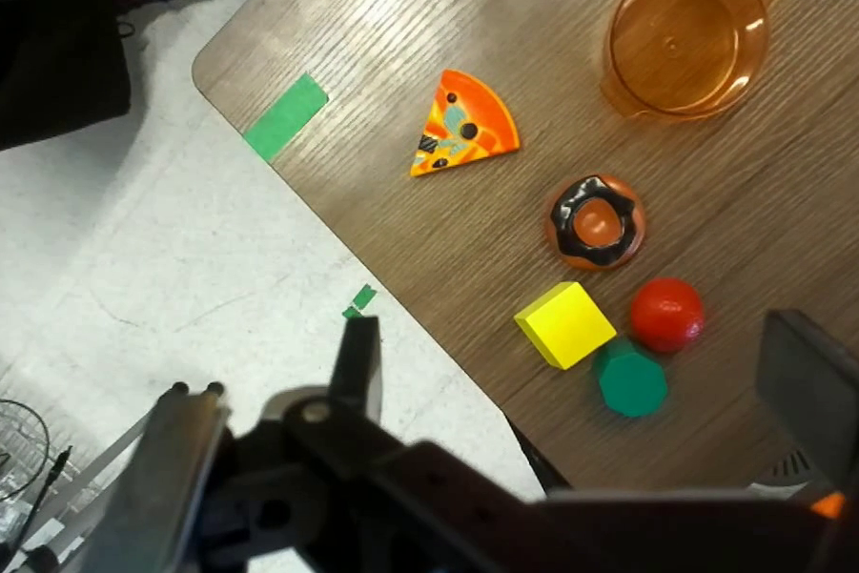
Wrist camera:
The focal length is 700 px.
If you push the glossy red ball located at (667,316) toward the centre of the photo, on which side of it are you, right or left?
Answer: right
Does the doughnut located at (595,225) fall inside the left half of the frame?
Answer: no
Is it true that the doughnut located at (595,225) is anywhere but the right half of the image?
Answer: no
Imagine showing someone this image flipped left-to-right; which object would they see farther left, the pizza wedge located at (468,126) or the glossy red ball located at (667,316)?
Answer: the glossy red ball
